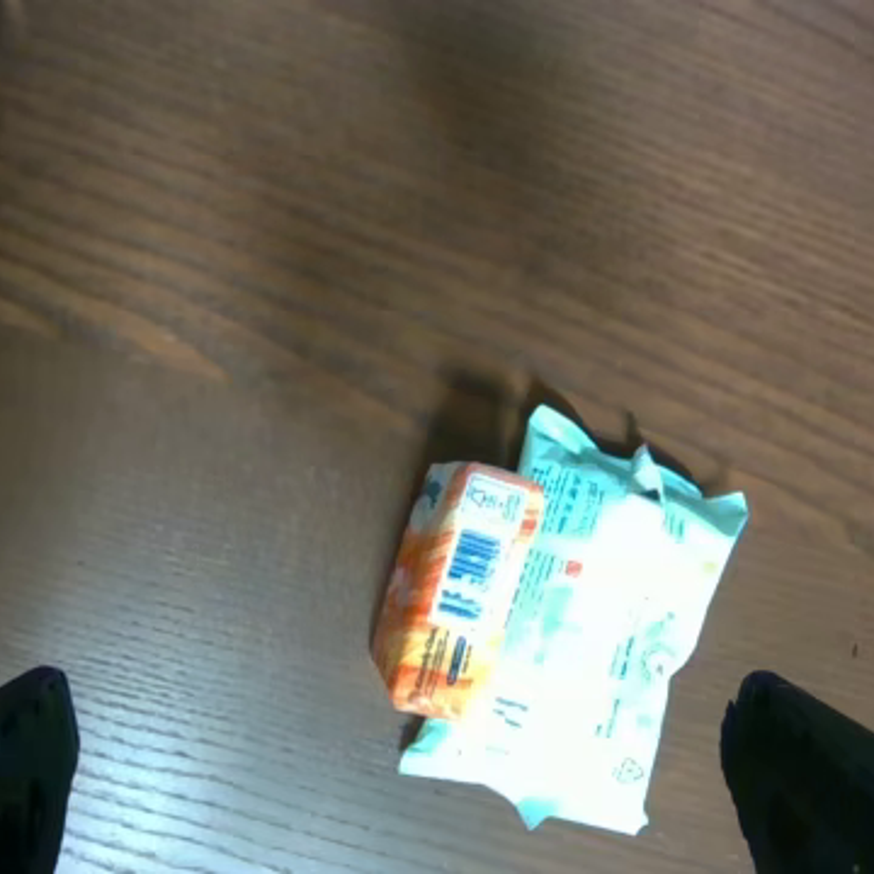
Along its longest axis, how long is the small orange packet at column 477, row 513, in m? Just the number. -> 0.074
